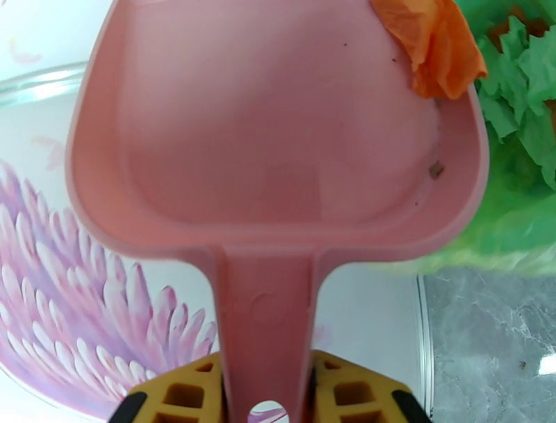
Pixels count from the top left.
<question>Straight-line distance, the point at 379,20 to the point at 112,11, in centimeters? Number only.</question>
<answer>12.1</answer>
<question>Straight-line distance, the point at 340,379 to the point at 470,195, in centimeters? Number only.</question>
<answer>6.4</answer>
<question>Straight-line distance, the point at 427,349 to the point at 372,334, in centimeters? Number only.</question>
<answer>10.5</answer>
<question>Quick one: depth of the point at 427,349, in centimeters? Number only.</question>
<answer>38.8</answer>
